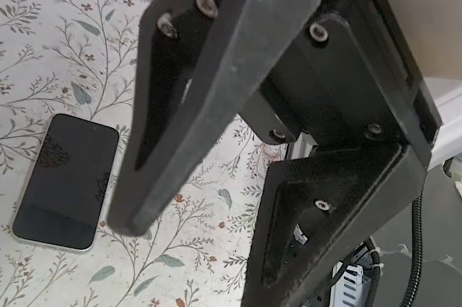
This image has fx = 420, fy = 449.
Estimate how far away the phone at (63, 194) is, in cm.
44.2
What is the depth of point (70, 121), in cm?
44.4
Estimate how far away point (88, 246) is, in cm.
39.5
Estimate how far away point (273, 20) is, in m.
0.10
